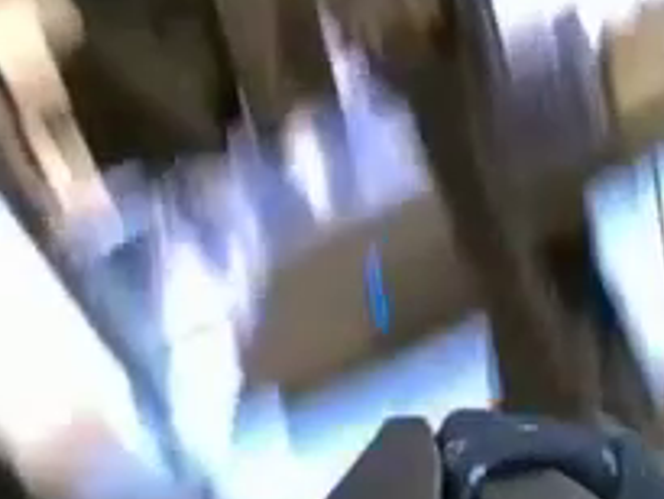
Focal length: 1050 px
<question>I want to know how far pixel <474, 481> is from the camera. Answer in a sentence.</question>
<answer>From the look of it, pixel <474, 481> is 0.087 m from the camera.</answer>
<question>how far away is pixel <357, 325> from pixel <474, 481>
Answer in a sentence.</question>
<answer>Measured in 3D, the distance from pixel <474, 481> to pixel <357, 325> is 1.039 m.</answer>
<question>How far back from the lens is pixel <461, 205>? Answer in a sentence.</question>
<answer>The z-distance from the camera to pixel <461, 205> is 0.705 m.</answer>
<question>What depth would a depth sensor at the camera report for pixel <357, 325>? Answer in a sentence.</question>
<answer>Pixel <357, 325> is at a depth of 1.124 m.</answer>
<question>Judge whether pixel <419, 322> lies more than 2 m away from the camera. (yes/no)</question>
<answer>no</answer>
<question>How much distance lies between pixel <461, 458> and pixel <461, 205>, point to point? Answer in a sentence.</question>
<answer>The Euclidean distance from pixel <461, 458> to pixel <461, 205> measures 0.619 m.</answer>
